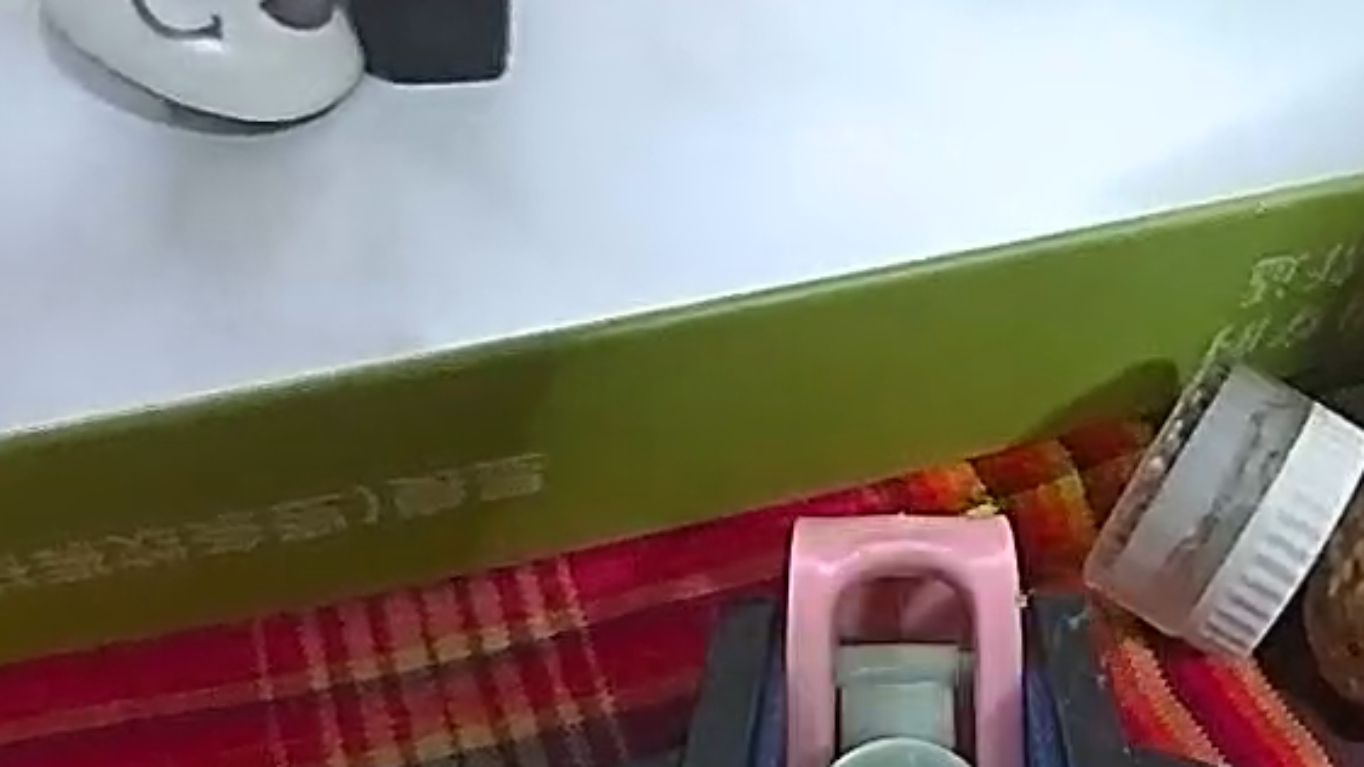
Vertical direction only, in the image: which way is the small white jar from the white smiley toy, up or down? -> down
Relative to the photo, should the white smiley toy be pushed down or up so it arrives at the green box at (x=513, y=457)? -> down
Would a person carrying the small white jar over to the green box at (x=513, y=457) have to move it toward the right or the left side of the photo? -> left
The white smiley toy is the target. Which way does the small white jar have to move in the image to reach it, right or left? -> left
